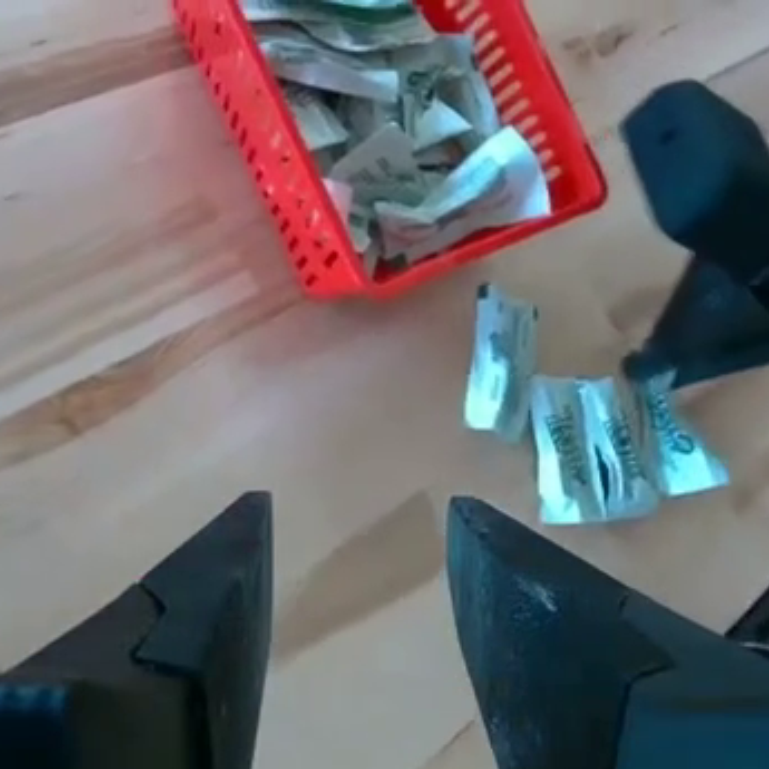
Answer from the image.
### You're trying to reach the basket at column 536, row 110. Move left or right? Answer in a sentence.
Compared with the jaws, the basket at column 536, row 110 is off to the right.

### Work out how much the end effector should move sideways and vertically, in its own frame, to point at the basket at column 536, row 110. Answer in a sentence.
Move the gripper 7.7 cm to the right and 6.8 cm up.

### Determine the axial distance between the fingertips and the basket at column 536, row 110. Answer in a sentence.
For the fingertips to be even with the basket at column 536, row 110, the arm must advance 19.4 cm.

